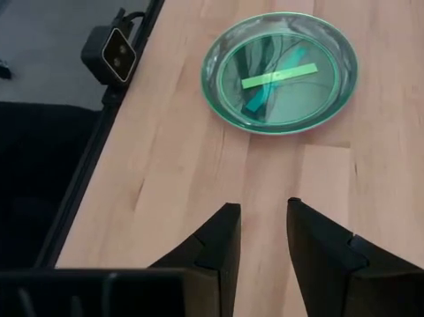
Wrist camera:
1. Find the depth of the translucent teal plate located at (279, 72). Tell me briefly.
29.5 cm, roughly.
2. The gripper must shift which way to line up with the translucent teal plate located at (279, 72), left or right? Tell me briefly.
Right!
3. As viewed from the wrist camera, by how much is the translucent teal plate located at (279, 72) above or below the gripper's line? Answer in a sentence.
I'd say 3.6 cm up.
